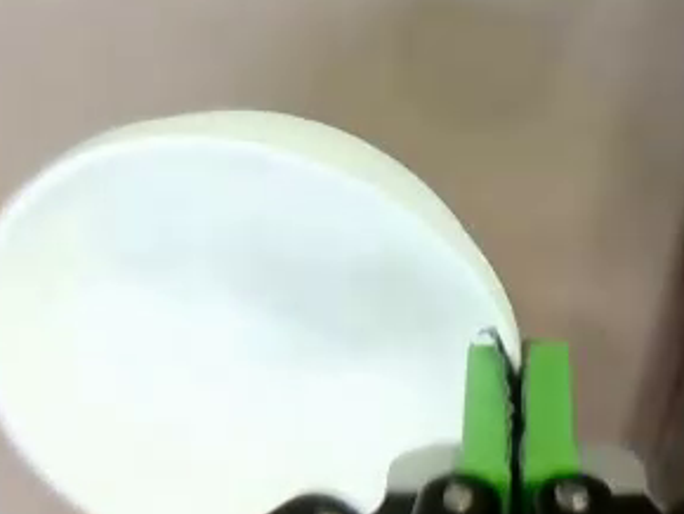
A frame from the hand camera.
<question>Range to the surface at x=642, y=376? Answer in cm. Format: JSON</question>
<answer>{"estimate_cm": 30.4}</answer>
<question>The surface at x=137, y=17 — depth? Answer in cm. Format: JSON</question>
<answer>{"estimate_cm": 28.1}</answer>
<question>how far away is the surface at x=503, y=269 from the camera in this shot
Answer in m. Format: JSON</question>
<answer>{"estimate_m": 0.295}</answer>
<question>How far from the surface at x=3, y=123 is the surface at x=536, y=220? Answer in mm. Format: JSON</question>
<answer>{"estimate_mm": 203}</answer>
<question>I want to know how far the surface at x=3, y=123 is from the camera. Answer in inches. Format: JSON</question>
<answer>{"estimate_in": 12.3}</answer>
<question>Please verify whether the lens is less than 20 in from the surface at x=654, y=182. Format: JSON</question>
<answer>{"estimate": true}</answer>
